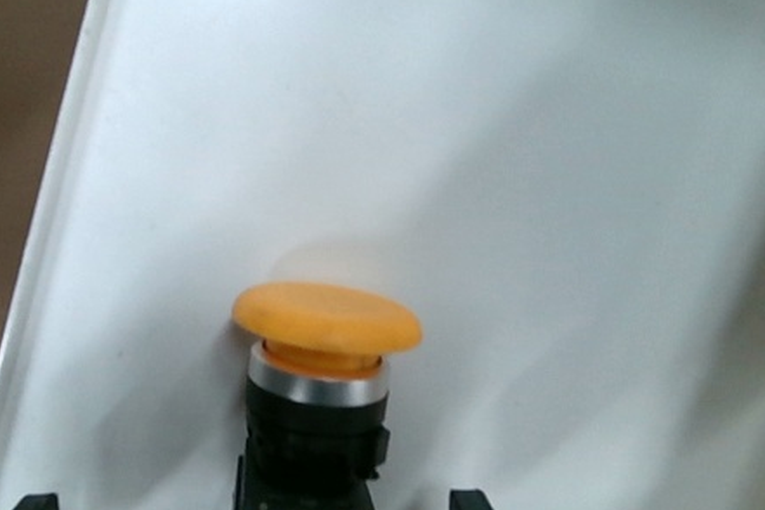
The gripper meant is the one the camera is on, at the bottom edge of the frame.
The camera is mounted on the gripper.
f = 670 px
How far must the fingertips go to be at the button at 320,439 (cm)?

roughly 2.2cm

